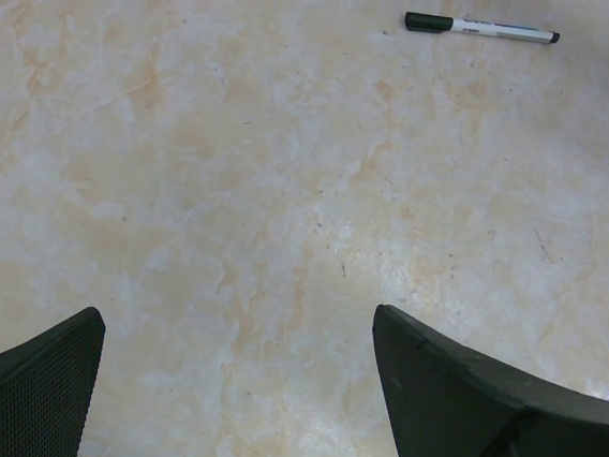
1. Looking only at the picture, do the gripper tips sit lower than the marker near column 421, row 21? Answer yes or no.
Yes.
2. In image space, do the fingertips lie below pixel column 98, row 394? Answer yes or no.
No.
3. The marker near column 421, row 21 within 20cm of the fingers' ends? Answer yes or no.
No.
